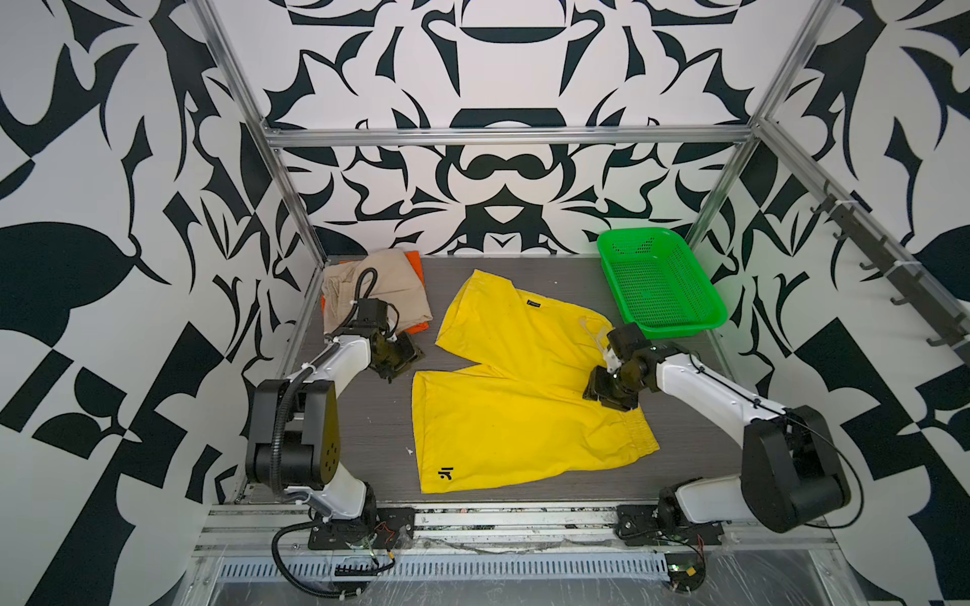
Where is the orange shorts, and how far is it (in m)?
(345, 262), 1.156 m
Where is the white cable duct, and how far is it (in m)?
(602, 564), 0.718 m
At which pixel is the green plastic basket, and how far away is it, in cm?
(661, 288), 116.1 cm
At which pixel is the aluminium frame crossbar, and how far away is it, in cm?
(521, 137), 95.6 cm
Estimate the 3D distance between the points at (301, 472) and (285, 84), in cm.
84.5
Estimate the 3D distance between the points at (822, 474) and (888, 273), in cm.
39.6
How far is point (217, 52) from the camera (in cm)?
80.0
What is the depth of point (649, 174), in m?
1.071
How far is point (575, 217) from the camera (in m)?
1.186
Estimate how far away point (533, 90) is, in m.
0.897
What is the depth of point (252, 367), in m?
0.922
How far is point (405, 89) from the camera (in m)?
0.895
